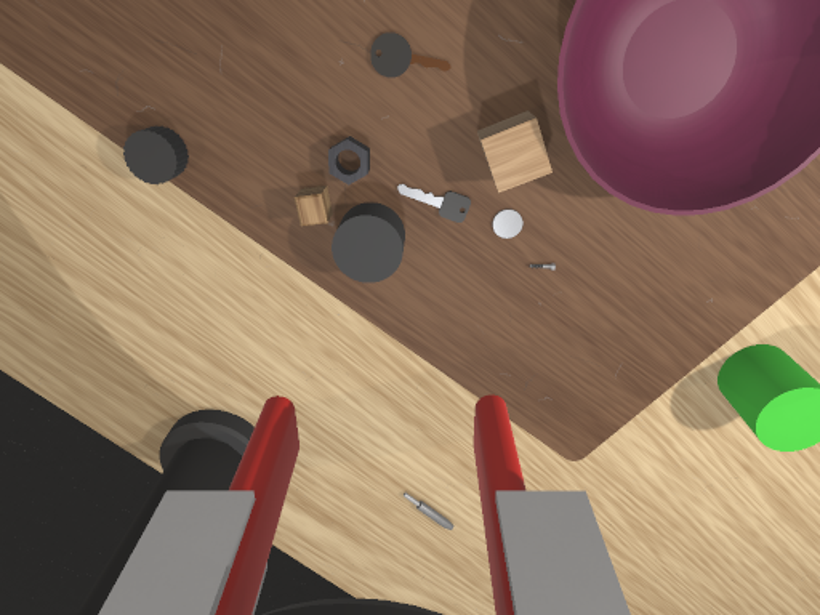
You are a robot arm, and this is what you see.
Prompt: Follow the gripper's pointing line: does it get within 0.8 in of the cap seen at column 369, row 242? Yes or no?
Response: No.

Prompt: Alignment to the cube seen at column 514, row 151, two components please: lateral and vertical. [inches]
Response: Right by 3 in, up by 1 in.

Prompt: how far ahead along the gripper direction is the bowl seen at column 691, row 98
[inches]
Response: 10 in.

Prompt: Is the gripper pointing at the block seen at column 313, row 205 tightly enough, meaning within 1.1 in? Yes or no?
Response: No.

